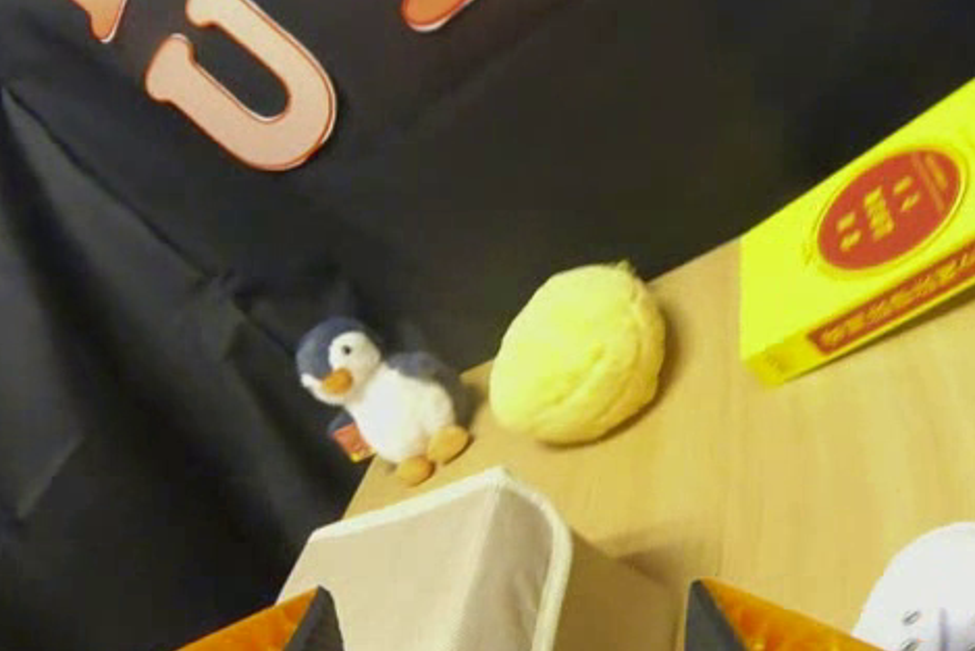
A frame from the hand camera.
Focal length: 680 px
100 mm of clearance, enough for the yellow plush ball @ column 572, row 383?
No
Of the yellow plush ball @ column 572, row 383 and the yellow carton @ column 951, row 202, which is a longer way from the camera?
The yellow plush ball
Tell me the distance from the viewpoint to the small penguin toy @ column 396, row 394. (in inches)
29.7 in
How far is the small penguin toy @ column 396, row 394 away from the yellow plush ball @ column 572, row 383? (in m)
0.274 m
